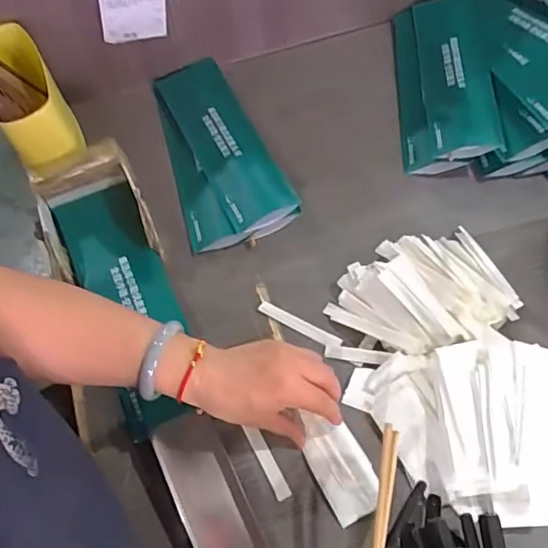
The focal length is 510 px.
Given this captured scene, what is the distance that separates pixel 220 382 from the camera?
16.24 inches

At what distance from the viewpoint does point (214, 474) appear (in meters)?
0.447

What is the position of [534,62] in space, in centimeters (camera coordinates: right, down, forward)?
(30.7, -24.8, 61.1)

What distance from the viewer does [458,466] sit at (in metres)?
0.418

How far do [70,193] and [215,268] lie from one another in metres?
0.186

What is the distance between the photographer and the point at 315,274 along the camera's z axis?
21.74 inches

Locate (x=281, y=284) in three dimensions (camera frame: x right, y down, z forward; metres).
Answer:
(0.008, 0.012, 0.545)

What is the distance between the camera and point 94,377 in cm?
41.5

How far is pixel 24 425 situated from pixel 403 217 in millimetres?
417

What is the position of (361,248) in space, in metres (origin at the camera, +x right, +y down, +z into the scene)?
(0.095, -0.027, 0.558)

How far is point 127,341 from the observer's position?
412mm

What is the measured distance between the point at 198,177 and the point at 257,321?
0.201m

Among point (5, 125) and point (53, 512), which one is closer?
point (53, 512)

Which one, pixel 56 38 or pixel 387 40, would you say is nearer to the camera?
pixel 56 38

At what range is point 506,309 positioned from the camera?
488 millimetres

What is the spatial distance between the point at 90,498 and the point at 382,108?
1.976ft

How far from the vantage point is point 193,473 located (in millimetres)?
446

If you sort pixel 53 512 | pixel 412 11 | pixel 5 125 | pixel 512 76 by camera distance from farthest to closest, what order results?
pixel 412 11 > pixel 512 76 > pixel 5 125 > pixel 53 512

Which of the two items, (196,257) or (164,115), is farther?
(164,115)

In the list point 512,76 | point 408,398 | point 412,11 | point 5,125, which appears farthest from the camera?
point 412,11

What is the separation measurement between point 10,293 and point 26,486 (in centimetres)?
14.6

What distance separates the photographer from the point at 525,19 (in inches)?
24.85

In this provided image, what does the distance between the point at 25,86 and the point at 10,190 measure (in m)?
1.043
